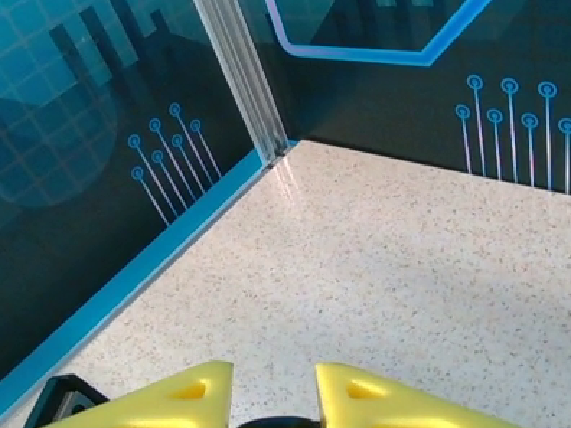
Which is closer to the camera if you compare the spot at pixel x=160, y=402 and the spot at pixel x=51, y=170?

the spot at pixel x=160, y=402

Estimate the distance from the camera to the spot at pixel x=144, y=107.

721 millimetres

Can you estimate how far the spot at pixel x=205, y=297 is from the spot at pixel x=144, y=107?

260 millimetres

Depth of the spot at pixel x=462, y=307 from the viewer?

543 millimetres

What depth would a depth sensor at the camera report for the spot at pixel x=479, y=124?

625 millimetres

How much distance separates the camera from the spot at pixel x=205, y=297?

655 millimetres

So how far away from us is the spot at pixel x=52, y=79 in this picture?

624 millimetres

